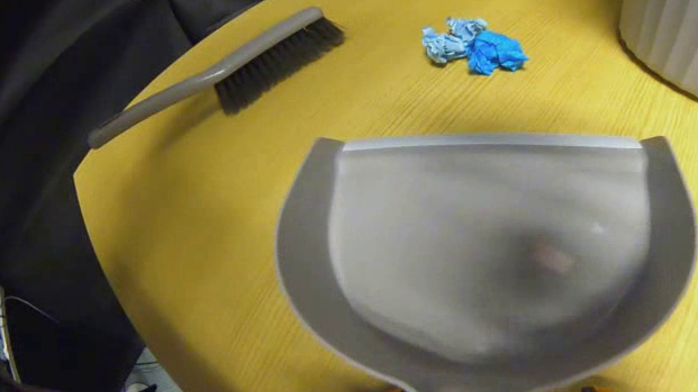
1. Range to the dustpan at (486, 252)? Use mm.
168
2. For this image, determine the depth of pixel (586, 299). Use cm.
13.4
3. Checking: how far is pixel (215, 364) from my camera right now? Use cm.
20.7
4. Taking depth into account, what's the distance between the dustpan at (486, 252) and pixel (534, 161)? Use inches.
2.5
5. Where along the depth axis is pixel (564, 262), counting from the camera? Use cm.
14.8
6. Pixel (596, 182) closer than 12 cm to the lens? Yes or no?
No.
